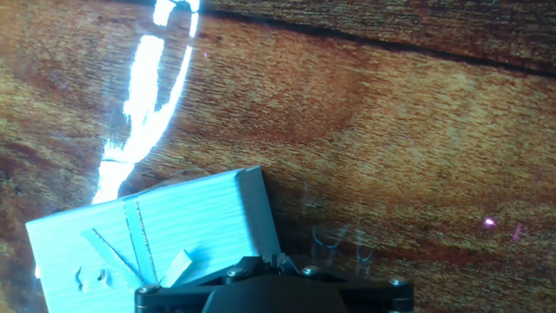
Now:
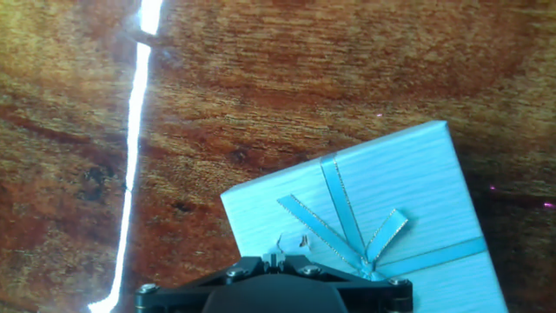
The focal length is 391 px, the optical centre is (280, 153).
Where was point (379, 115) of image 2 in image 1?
[227, 152]
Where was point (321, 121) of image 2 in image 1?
[178, 151]
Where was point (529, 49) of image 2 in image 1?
[358, 106]
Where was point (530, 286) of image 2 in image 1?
out of view
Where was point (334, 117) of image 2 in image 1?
[189, 150]
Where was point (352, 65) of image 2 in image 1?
[206, 104]
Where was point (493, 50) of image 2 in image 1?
[326, 104]
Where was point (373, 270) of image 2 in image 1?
hidden
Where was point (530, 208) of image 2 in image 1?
[350, 255]
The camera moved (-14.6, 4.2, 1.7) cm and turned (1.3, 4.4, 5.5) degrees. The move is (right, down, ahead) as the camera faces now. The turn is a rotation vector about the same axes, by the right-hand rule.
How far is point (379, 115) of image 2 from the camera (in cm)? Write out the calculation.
In image 1: (227, 152)
Lens distortion: small
Corrected for the turn = (227, 152) rotated by (-1.3, -4.4, -5.5) degrees = (197, 168)
Disparity in x = 197 - 379 = -182 px
Pixels from centre = 197 - 280 = -83 px
Depth = (focal length * move right - pixels from centre * move ahead) / disparity = (391 * (-14.6) - (-83) * 1.7) / (-182) = (-5708.6 - (-141.1)) / (-182) = -5567.5 / (-182) = 30.6 cm
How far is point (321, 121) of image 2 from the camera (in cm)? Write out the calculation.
In image 1: (178, 151)
Lens distortion: small
Corrected for the turn = (178, 151) rotated by (-1.3, -4.4, -5.5) degrees = (146, 171)
Disparity in x = 146 - 321 = -175 px
Pixels from centre = 146 - 280 = -134 px
Depth = (focal length * move right - pixels from centre * move ahead) / disparity = (391 * (-14.6) - (-134) * 1.7) / (-175) = (-5708.6 - (-227.8)) / (-175) = -5480.8 / (-175) = 31.3 cm
